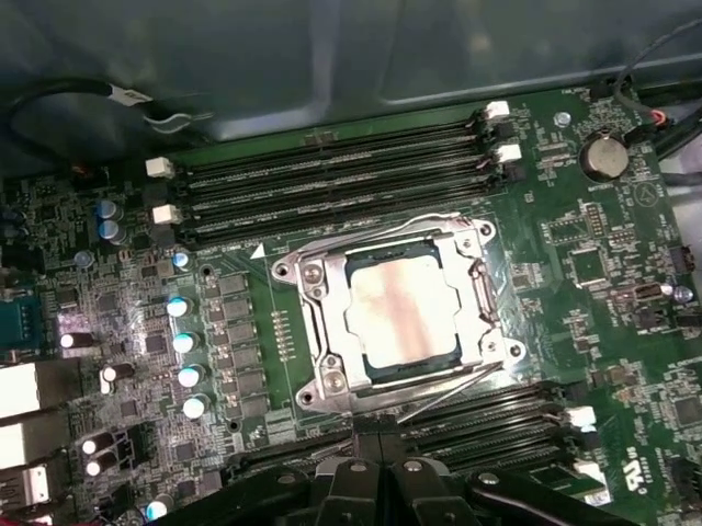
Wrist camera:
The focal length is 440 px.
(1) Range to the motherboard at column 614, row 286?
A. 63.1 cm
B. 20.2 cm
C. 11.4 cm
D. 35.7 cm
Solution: B. 20.2 cm
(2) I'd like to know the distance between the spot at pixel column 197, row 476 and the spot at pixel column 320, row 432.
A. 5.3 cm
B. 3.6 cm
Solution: A. 5.3 cm
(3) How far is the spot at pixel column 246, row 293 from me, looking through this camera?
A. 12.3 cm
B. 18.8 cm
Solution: B. 18.8 cm
